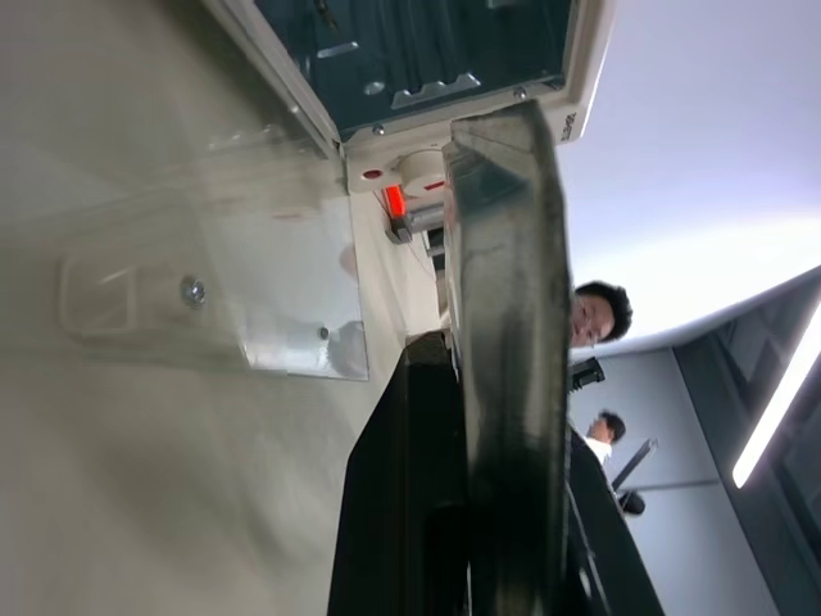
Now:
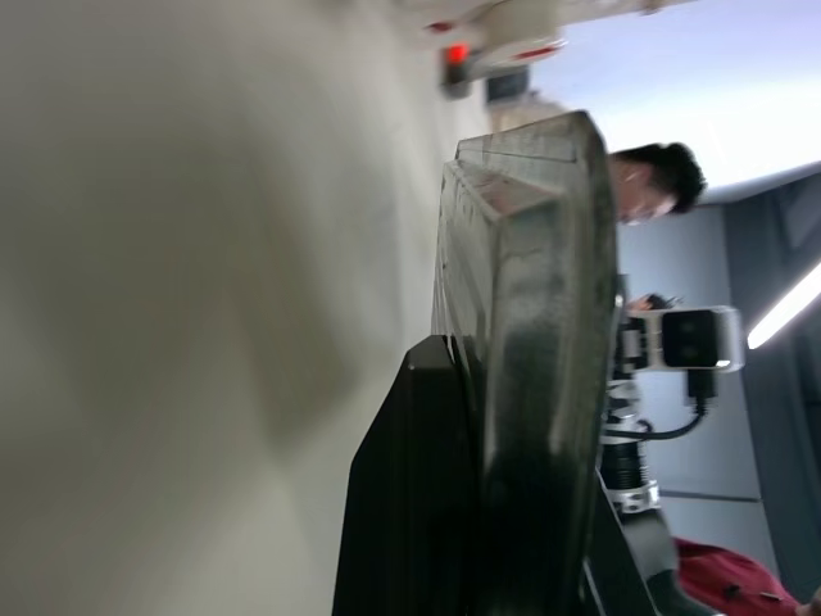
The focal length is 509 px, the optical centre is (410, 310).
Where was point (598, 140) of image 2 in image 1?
on the gripper
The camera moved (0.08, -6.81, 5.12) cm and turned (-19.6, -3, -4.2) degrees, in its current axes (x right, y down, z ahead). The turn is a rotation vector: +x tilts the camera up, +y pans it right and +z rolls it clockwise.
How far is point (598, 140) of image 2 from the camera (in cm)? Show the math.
Match in image 1: it moves with the camera, so can't triangulate
Depth ≈ 5.9 cm
